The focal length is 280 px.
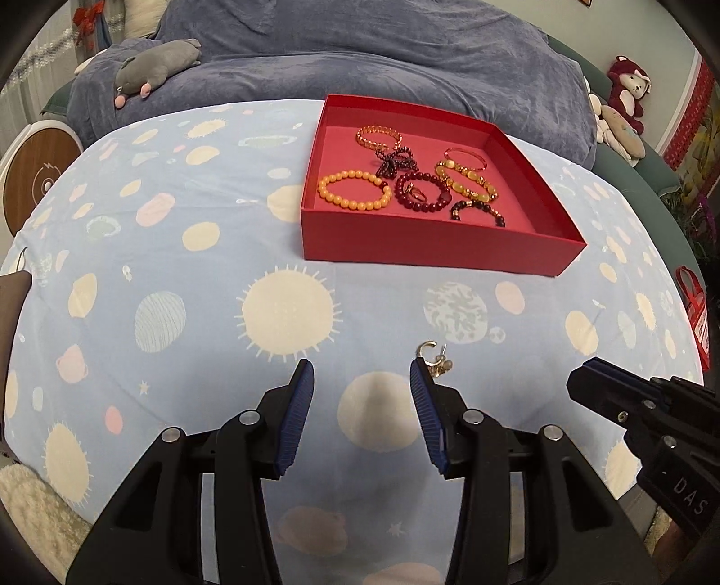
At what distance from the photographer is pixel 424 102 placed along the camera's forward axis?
0.711 meters

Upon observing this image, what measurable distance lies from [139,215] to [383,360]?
0.880 feet

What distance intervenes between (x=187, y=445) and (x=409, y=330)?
145 millimetres

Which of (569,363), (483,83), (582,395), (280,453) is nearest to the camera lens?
(280,453)

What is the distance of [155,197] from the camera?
0.221 metres

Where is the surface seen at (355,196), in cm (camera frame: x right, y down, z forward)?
(-0.5, -8.8, 24.3)

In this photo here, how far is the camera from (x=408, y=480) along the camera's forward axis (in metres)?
0.127

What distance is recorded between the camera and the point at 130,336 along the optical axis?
145 millimetres

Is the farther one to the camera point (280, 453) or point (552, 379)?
point (552, 379)

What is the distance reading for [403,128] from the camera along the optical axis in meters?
0.326

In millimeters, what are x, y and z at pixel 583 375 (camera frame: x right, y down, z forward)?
(108, 40, 97)

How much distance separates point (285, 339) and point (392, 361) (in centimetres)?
6.7

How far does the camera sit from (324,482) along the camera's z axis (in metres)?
0.122

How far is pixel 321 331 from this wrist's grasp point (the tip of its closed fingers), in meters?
0.048

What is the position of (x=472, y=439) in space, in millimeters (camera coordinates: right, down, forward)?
(33, 43, 69)

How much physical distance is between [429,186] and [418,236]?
0.398 feet

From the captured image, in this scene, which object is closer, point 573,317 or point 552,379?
point 552,379

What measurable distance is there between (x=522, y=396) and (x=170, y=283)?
268 mm

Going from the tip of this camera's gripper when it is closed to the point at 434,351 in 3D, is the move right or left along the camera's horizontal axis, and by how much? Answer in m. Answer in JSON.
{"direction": "right", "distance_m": 0.048}

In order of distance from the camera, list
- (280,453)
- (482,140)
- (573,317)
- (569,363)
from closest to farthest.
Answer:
(280,453) → (569,363) → (573,317) → (482,140)

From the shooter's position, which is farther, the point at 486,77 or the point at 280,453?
the point at 486,77

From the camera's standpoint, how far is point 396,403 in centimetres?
15.2

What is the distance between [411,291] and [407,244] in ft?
0.111

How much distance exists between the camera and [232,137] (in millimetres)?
296

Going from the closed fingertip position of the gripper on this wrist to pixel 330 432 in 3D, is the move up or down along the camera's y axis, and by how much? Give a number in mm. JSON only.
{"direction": "down", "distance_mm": 42}

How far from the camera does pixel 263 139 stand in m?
0.295

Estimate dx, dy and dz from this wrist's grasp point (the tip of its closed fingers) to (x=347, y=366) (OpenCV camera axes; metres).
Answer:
(-0.008, 0.009, 0.030)
